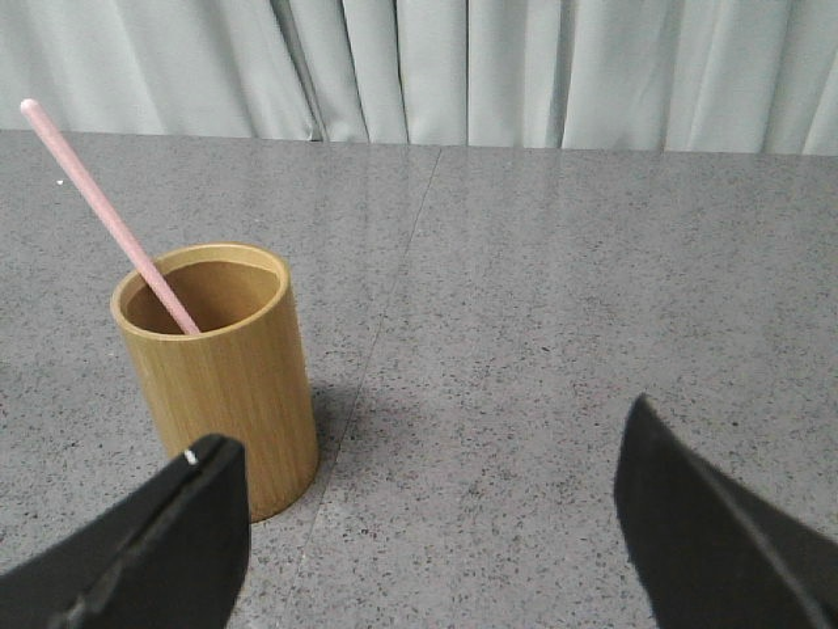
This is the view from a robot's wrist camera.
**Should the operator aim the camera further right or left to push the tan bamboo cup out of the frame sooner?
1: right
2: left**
1: right

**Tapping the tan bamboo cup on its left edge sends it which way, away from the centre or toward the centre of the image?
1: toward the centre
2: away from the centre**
1: toward the centre

